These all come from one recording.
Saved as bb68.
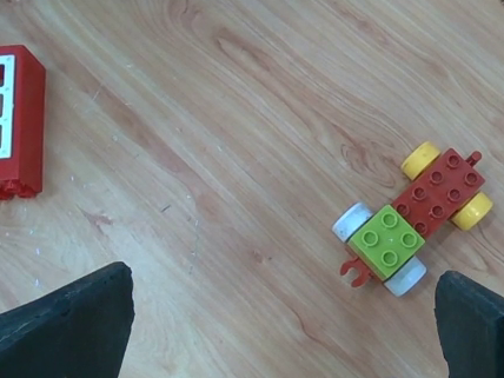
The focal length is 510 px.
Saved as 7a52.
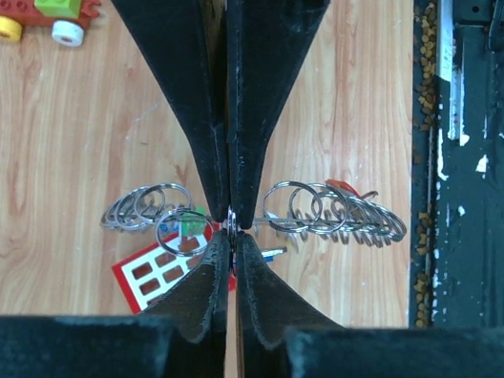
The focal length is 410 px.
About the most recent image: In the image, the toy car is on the left.
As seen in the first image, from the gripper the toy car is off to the right.
